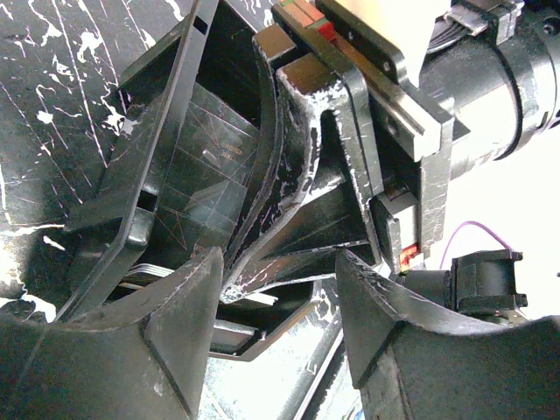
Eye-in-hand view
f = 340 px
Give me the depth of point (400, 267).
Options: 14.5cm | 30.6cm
14.5cm

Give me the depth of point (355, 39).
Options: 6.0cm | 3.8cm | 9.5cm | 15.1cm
9.5cm

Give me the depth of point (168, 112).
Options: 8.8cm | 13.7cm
13.7cm

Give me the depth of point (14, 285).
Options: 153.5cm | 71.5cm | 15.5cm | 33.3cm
15.5cm

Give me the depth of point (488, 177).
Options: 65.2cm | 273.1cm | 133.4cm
65.2cm

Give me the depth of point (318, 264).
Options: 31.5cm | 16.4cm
16.4cm

